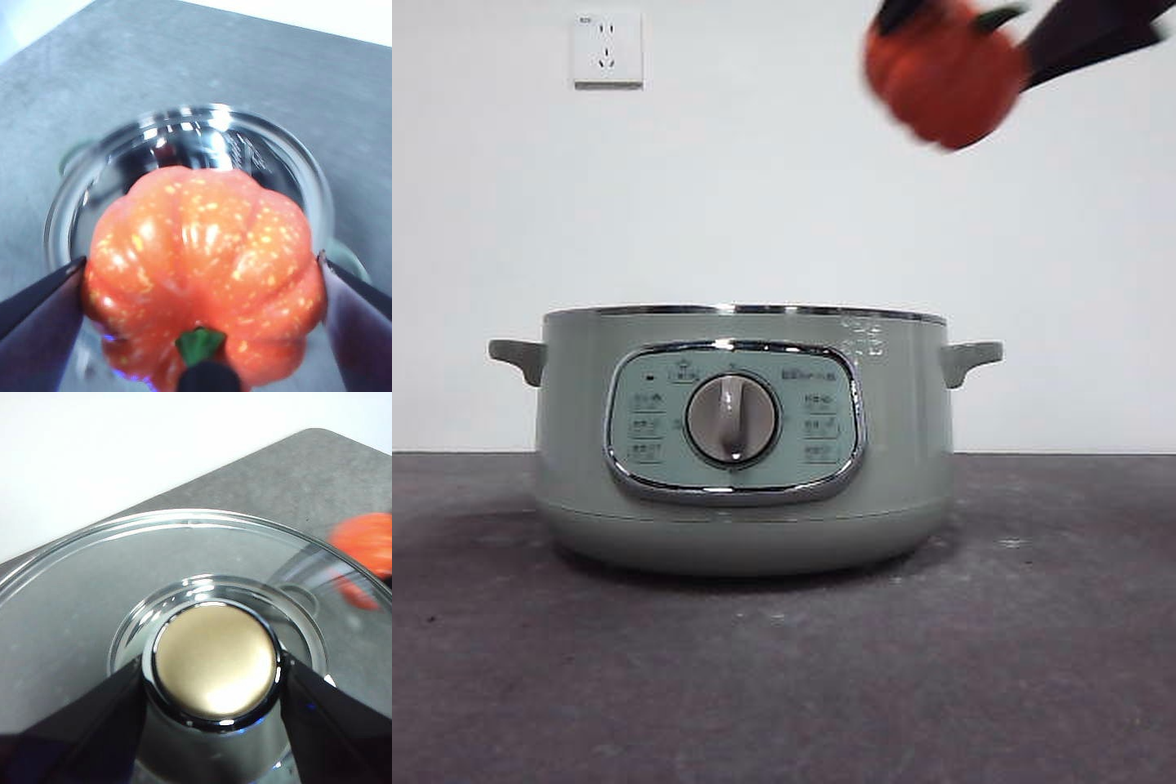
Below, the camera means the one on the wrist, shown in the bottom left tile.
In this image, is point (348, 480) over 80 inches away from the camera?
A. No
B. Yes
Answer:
A
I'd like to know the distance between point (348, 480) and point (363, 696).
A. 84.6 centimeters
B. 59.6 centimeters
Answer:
B
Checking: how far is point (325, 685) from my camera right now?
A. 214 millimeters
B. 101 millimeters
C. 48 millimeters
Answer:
B
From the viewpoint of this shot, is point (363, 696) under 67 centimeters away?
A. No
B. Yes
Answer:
B
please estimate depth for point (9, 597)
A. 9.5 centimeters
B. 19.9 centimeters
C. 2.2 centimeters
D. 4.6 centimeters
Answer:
B
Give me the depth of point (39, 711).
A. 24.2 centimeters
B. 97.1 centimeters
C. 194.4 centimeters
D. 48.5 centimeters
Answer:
D
